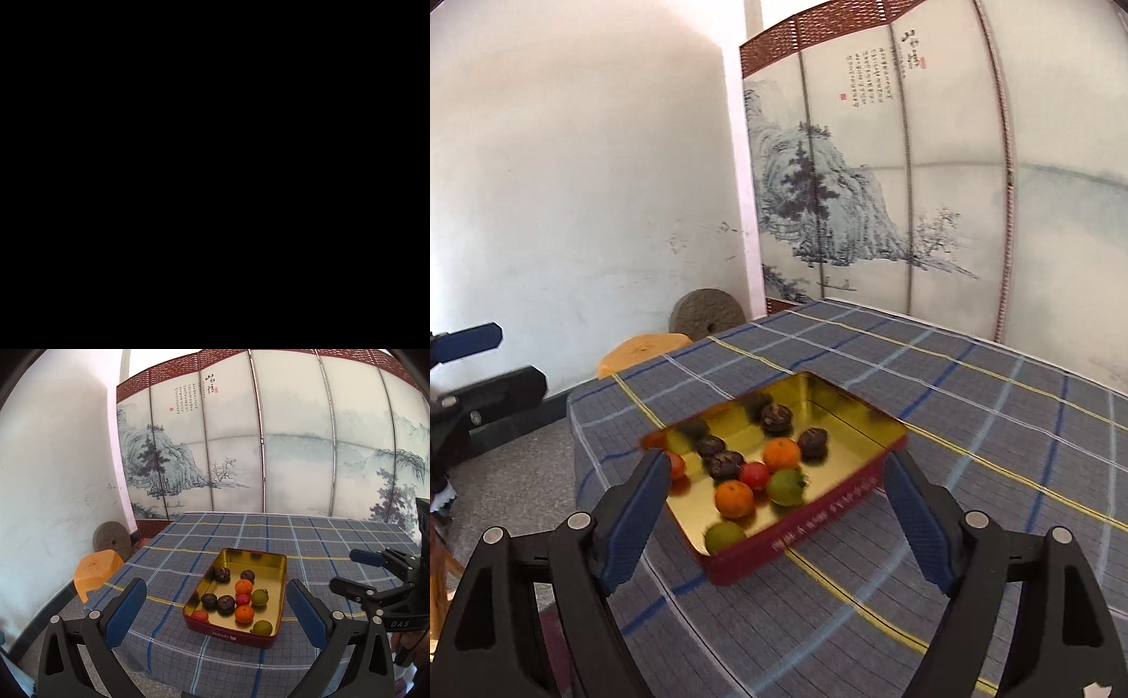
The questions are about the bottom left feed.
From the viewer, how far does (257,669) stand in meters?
0.19

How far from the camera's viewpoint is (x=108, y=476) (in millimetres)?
1454

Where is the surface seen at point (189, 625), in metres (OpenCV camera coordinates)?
(-0.051, 0.181, 0.275)

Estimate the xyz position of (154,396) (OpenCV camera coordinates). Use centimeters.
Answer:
(-56.1, -123.7, 106.5)

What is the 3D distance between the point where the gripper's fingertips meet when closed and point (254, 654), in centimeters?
21.3

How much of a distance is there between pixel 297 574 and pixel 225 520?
1.408ft

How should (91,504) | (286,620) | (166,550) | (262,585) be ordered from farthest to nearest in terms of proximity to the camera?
(91,504) > (166,550) > (262,585) > (286,620)

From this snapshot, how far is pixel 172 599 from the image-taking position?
36.0 cm

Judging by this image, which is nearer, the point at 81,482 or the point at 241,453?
the point at 241,453

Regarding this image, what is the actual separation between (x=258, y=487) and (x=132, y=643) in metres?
1.09

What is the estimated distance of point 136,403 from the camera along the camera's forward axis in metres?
1.12

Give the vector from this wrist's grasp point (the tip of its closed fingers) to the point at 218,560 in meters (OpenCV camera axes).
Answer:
(0.007, 0.043, 0.295)

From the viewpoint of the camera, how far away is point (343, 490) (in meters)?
0.84

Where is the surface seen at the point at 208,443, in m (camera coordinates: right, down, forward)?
(-0.060, -0.699, 1.194)

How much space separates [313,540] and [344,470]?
27.66 inches

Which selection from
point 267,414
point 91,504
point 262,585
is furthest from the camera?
point 91,504

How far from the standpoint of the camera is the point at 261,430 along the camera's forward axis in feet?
2.89

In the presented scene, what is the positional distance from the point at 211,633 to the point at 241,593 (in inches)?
4.51

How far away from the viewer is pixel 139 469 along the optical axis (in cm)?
146.7

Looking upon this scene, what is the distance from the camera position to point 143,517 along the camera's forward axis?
1.75 metres

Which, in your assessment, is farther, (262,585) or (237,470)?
(237,470)

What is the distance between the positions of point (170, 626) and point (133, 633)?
0.08m

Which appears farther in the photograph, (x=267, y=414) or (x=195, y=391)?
(x=195, y=391)

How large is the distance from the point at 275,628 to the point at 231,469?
1103 mm

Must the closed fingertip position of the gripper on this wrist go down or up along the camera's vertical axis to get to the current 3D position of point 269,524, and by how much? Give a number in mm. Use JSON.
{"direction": "up", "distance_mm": 62}

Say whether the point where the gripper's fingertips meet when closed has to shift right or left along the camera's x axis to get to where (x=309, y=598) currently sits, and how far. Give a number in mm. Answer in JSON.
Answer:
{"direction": "right", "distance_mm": 55}

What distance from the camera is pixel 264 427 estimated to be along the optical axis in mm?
858
